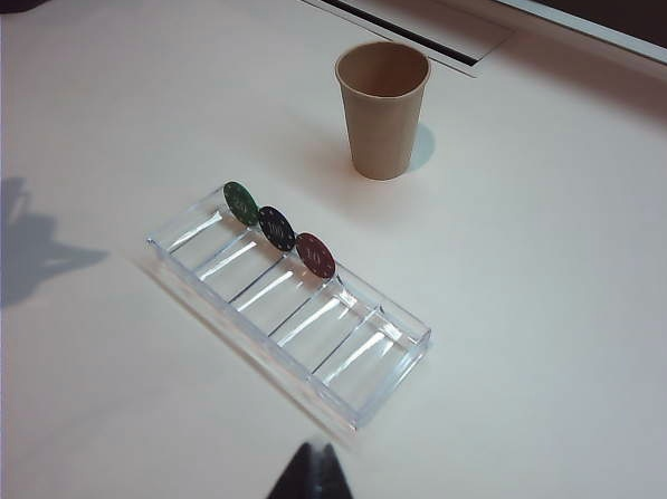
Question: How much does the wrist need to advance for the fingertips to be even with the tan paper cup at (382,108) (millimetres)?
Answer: The approach depth from the fingertips to the tan paper cup at (382,108) is about 311 millimetres.

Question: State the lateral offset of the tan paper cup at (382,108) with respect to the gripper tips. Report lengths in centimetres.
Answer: With respect to the gripper tips, the lateral displacement of the tan paper cup at (382,108) is 1.6 centimetres to the right.

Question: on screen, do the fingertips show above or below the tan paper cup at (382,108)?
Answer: In the image, the fingertips are below the tan paper cup at (382,108).

